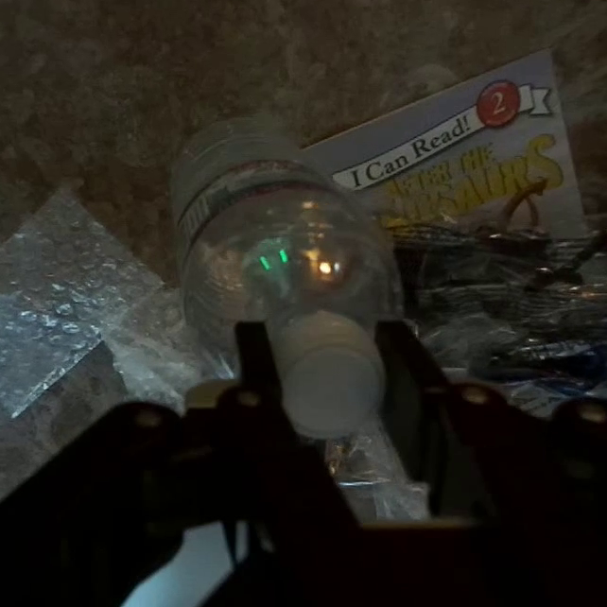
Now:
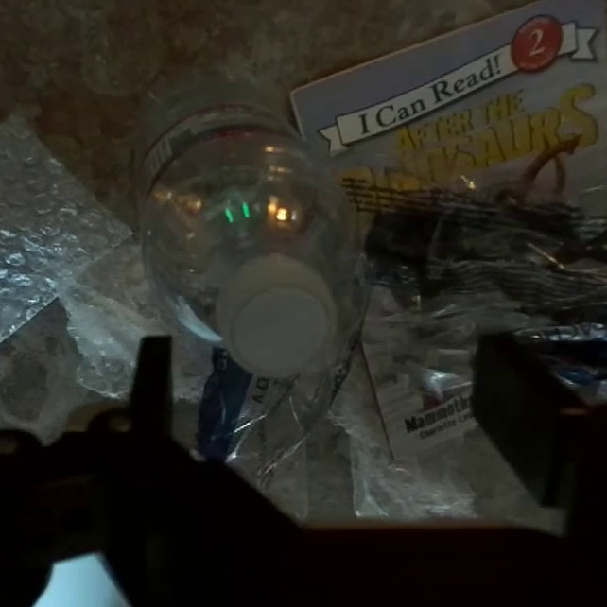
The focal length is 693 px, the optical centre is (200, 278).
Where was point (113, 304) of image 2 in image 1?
[152, 344]
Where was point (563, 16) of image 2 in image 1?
[519, 80]
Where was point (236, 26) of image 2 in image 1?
[243, 104]
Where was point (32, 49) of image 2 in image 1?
[75, 132]
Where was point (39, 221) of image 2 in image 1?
[84, 275]
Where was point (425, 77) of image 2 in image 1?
[406, 136]
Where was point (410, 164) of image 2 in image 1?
[400, 210]
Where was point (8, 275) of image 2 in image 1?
[58, 324]
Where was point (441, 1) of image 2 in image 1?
[413, 74]
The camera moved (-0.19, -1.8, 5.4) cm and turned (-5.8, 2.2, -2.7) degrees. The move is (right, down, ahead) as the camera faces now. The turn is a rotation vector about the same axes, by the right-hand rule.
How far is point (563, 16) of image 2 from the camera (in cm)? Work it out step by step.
Match in image 1: (519, 80)
Lens distortion: small
With the camera's turn undone = (519, 80) rotated by (5.8, -2.2, 2.7) degrees = (508, 21)
Shift in x = 508 - 563 = -55 px
Pixels from centre = 508 - 200 = 308 px
Depth = (focal length · move right - pixels from centre · move ahead) / shift = (693 · (-0.19) - 308 · 5.4) / (-55) = (-131.67 - 1663.2) / (-55) = -1794.87 / (-55) = 32.6 cm
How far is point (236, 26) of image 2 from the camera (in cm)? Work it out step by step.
Match in image 1: (243, 104)
Lens distortion: small
With the camera's turn undone = (243, 104) rotated by (5.8, -2.2, 2.7) degrees = (227, 29)
Shift in x = 227 - 236 = -9 px, too small to triangulate
Estimated depth ≈ 32.1 cm
